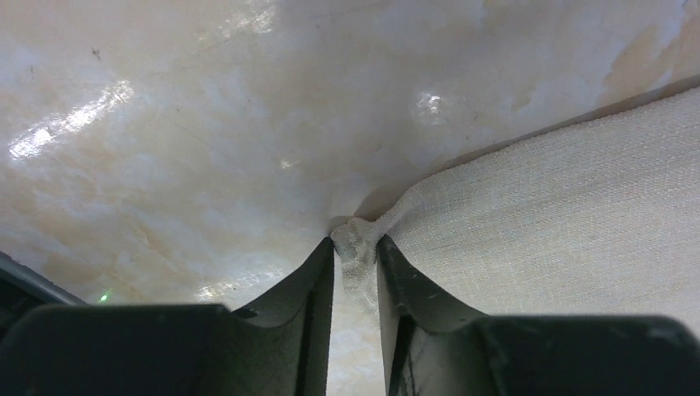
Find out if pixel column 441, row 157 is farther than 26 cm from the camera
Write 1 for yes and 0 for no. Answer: 0
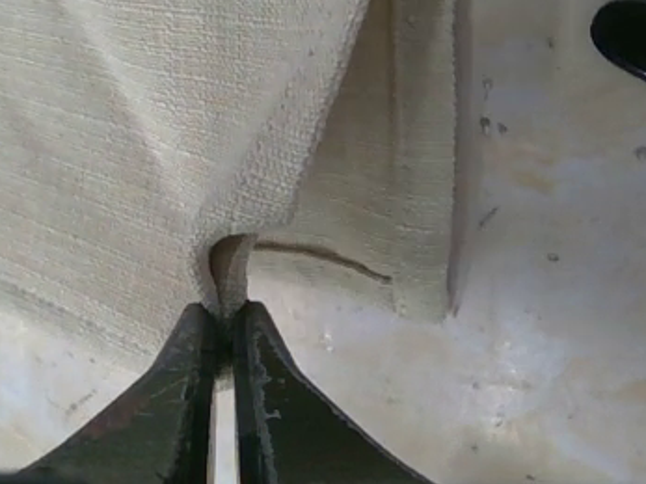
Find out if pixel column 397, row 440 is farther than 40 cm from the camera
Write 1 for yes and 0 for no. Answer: 0
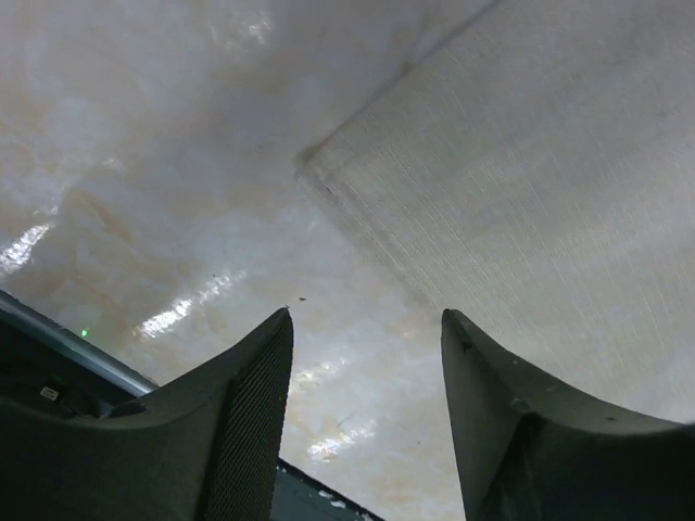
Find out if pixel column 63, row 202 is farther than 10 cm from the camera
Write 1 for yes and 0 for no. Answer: 1
